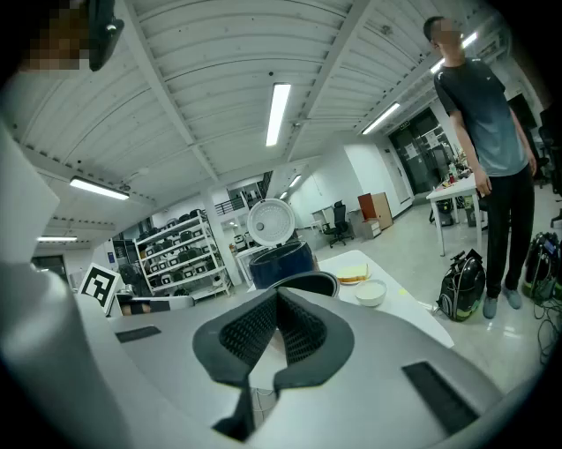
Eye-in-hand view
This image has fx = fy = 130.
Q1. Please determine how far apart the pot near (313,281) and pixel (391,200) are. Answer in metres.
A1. 4.163 m.

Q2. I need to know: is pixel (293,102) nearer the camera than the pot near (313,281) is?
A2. No.

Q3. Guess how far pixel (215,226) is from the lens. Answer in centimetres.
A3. 316.5 cm.

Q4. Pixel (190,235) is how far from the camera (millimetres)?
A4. 2783 mm.

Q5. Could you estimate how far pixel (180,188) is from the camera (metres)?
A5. 2.984 m.

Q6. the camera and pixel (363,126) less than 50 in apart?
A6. No.

